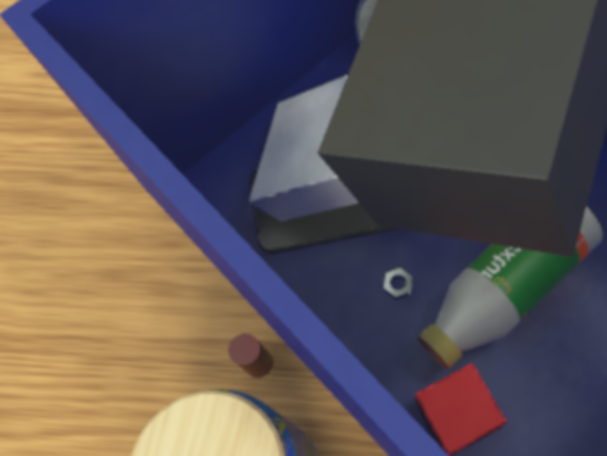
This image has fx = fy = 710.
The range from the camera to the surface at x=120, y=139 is 35.0 cm.
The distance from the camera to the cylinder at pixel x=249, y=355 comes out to 47.7 cm.
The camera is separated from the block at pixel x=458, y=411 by 44.7 cm.
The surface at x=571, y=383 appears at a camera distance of 48.3 cm.
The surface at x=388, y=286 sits 51.8 cm from the camera.
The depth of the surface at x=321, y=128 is 50.4 cm.
